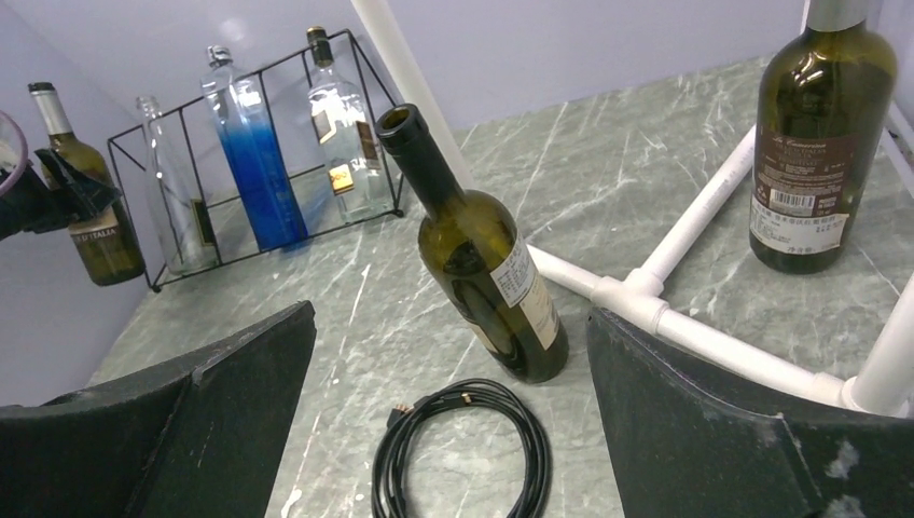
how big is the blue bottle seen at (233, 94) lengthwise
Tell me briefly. It's about 31.4 cm long.
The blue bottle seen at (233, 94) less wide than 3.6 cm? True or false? false
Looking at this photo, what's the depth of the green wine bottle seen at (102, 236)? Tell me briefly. The depth is 66.5 cm.
